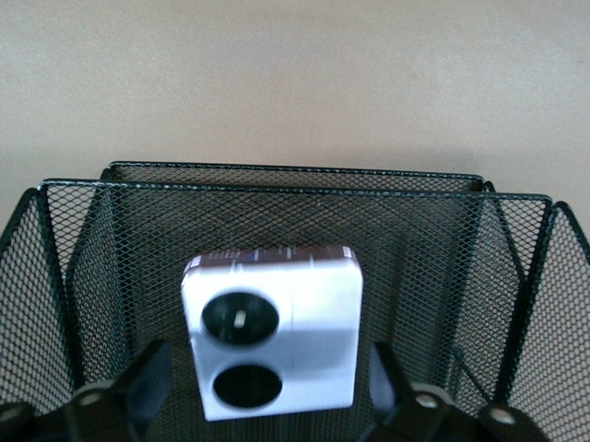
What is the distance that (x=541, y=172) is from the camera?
0.800ft

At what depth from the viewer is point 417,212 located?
241 millimetres

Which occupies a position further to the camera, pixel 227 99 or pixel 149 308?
pixel 149 308

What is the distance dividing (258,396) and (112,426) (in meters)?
0.077

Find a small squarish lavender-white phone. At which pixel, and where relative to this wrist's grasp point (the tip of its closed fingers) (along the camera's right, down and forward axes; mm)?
[309, 308], offset (16, -25, -20)

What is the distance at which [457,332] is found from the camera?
265mm

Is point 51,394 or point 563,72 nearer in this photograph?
point 51,394

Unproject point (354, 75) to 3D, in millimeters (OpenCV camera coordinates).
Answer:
(35, -89, 215)

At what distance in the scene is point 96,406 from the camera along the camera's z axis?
103 millimetres

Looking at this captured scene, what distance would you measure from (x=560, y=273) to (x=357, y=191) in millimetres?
108

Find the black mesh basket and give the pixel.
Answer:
(277,180)

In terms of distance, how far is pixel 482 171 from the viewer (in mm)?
240

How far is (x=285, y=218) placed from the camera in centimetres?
23.4

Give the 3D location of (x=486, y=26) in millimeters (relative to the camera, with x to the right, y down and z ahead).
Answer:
(115, -119, 214)

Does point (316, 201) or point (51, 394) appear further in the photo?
point (316, 201)

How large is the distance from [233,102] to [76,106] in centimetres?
9.1

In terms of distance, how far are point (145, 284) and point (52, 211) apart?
90 mm

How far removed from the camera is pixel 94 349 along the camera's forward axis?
20.6 cm

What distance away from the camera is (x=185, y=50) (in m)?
0.203
